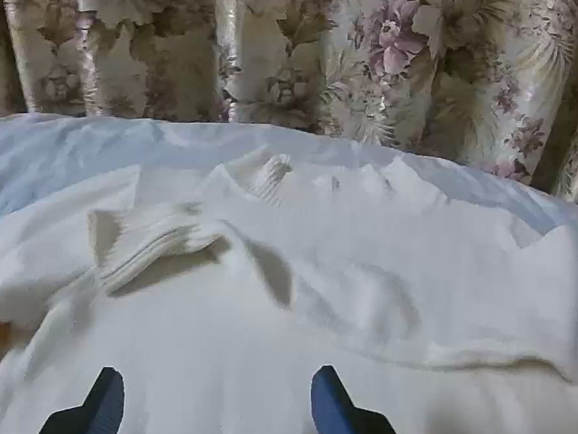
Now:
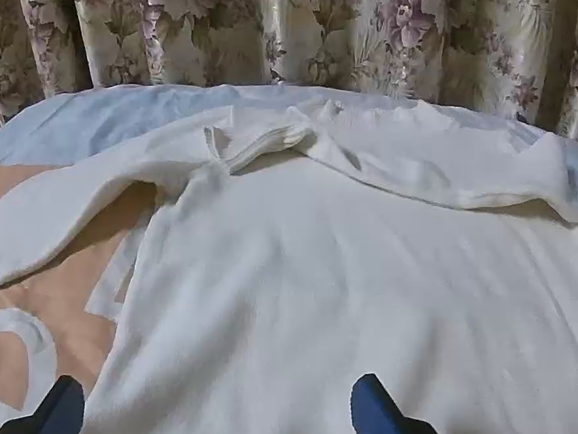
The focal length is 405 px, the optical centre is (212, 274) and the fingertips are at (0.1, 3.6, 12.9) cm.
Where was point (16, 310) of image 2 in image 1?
out of view
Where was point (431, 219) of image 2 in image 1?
[377, 389]
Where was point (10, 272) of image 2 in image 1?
out of view
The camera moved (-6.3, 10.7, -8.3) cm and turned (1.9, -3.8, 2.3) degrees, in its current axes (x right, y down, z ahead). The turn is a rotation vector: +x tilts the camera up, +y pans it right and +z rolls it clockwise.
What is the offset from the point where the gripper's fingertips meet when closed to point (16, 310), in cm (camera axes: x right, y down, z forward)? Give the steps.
Same point in image 1: out of view, so can't triangulate
Depth by eye ~ 24.0 cm
Right of the camera ~ -12.7 cm
Down from the camera ~ 2.3 cm
Offset = (right, down, depth) - fingertips = (-12.7, 2.3, 24.0) - (0.1, 3.6, 12.9) = (-12.8, -1.3, 11.1) cm
Between the fingers? no
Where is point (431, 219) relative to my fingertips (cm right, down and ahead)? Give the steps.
Same point in image 1: (377, 389)
Lens distortion: too large to triangulate
Depth by eye ~ 26.0 cm
Right of the camera ~ 15.8 cm
Down from the camera ~ -4.0 cm
Offset = (right, down, depth) - fingertips = (15.8, -4.0, 26.0) - (0.1, 3.6, 12.9) = (15.7, -7.6, 13.1) cm
Between the fingers? no
